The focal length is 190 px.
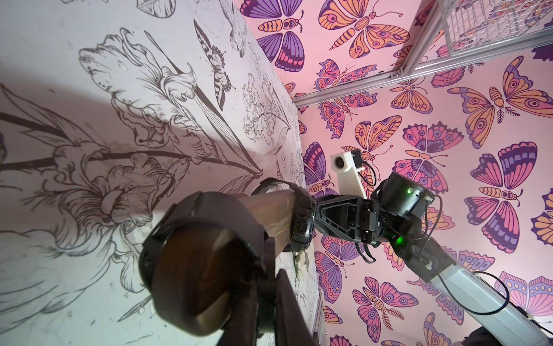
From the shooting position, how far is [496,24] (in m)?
0.53

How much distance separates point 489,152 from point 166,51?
2.964ft

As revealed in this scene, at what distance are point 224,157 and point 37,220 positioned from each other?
0.557ft

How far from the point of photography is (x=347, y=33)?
0.51 m

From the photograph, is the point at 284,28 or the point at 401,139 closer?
the point at 284,28

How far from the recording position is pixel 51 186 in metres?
0.10

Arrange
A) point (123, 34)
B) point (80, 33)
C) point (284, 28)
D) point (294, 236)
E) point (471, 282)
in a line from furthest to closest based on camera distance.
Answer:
point (284, 28) → point (471, 282) → point (294, 236) → point (123, 34) → point (80, 33)

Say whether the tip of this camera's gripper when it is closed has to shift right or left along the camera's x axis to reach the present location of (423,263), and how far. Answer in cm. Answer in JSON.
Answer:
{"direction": "right", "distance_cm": 26.8}

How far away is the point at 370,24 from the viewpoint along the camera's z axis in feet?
1.60

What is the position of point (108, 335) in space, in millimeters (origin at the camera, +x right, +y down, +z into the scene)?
(-90, 89, 110)

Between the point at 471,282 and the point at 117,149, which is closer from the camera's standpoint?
the point at 117,149

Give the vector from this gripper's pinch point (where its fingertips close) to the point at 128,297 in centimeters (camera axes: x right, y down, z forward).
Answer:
(-8.8, 2.6, 2.7)

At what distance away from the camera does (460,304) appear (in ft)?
1.11

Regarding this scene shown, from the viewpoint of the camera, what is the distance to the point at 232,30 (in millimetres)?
316

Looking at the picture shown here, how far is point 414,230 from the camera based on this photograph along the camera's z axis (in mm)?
340

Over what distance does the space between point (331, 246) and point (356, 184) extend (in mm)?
522

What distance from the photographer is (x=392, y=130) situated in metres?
0.72

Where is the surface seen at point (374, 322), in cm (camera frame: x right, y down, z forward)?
(39.2, 52.1, 70.7)

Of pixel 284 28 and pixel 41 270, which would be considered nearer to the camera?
pixel 41 270

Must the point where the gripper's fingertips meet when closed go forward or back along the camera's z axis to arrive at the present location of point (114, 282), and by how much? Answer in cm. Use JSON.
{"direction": "forward", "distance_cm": 2.1}

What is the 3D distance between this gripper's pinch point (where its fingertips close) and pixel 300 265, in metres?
0.44

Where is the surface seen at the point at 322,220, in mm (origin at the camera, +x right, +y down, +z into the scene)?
(82, 70, 290)

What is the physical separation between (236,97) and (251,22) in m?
0.24

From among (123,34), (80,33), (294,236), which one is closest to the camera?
(80,33)

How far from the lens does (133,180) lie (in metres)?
0.13

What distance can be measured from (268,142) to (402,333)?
31.34 inches

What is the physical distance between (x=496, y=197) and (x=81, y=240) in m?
0.95
